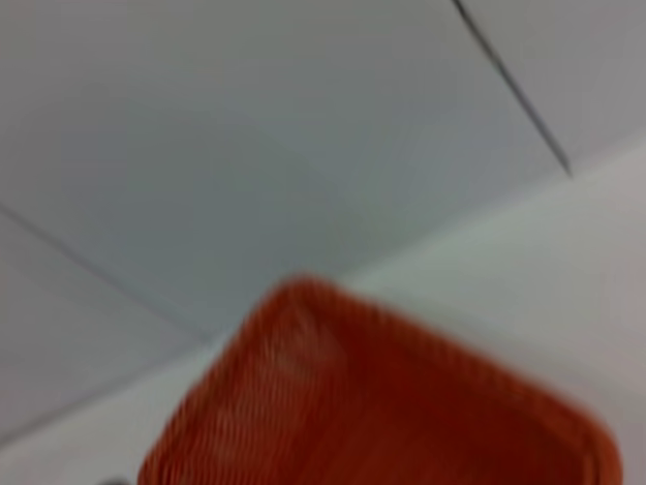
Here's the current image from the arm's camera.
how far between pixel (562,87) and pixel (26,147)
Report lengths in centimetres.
39.1 cm.
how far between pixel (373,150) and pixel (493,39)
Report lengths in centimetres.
11.8 cm.
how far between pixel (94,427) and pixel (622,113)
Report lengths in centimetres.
59.3 cm.
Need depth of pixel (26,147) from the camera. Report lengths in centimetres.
46.5 cm.
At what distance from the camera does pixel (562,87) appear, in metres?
0.451 m.
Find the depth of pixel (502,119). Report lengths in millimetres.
468 mm.
